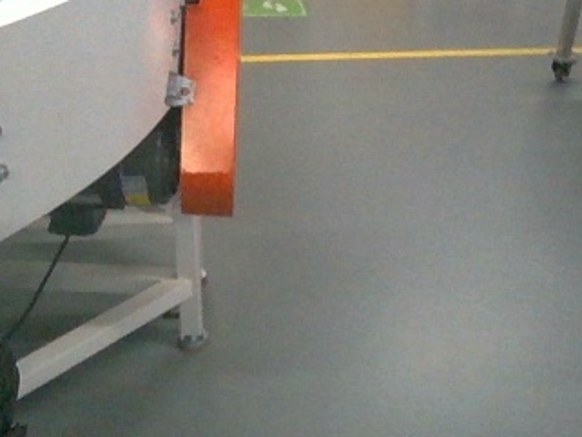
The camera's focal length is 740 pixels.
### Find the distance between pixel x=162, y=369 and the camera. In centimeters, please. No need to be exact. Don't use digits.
one hundred forty-eight centimetres

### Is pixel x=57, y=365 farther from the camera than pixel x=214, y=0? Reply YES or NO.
YES

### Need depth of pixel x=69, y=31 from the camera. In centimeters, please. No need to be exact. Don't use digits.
eighty centimetres

